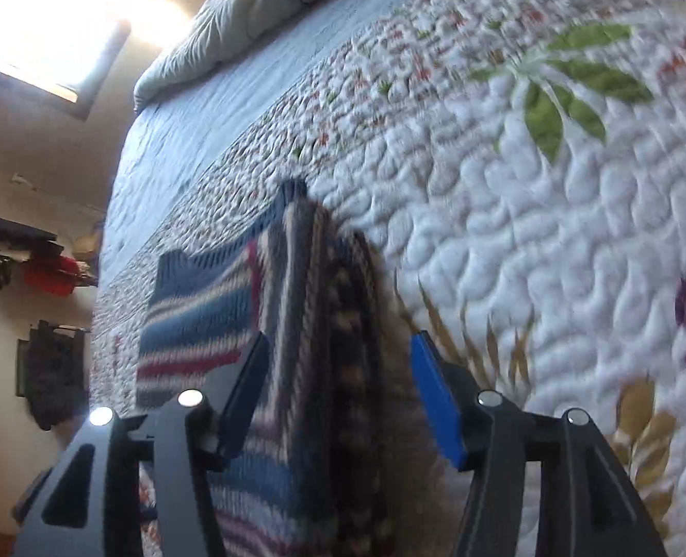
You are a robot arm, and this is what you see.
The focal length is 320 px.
point <518, 264> distance from lens (cm): 11.7
depth of point <467, 242> (cm): 13.6
camera-to-point <545, 94> distance (cm): 11.3
depth separation point <180, 418> to point <396, 140> (cm): 10.9
true distance point <180, 418> to point <518, 264> (cm): 13.1
point <396, 140> → point <354, 151> length (cm): 3.4
point <354, 151> depth estimate (cm): 19.9
